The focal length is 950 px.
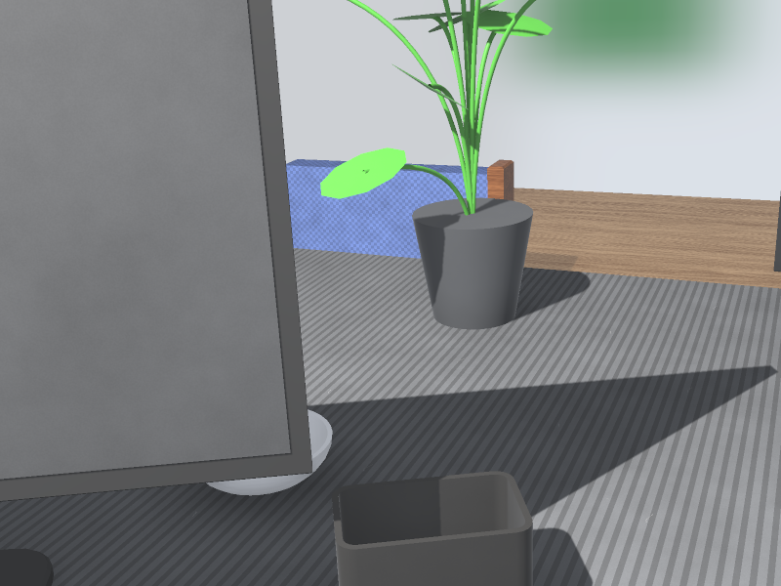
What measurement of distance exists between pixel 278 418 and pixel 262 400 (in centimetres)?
1.1

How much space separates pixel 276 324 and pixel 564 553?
0.719 ft

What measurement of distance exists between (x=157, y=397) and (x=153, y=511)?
18.9 cm

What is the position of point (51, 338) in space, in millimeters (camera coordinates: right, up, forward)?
(-140, -19, 393)

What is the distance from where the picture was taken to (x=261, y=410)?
0.413 m

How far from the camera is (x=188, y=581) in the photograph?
50.3 cm

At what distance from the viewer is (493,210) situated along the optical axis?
82.3 cm

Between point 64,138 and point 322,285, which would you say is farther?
point 322,285

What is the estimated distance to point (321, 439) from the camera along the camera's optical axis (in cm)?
60.8

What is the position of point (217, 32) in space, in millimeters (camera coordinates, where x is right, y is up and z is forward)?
(-66, 98, 359)

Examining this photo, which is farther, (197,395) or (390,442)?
(390,442)

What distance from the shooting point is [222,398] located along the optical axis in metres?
0.409

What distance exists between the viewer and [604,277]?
926 millimetres

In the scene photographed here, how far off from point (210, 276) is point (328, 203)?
7.815ft

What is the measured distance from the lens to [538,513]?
54.7cm

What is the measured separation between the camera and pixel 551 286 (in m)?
0.910

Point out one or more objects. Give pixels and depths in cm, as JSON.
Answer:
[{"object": "bin", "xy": [433, 518], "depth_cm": 49.1}]

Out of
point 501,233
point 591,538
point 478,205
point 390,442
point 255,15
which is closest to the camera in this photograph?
point 255,15
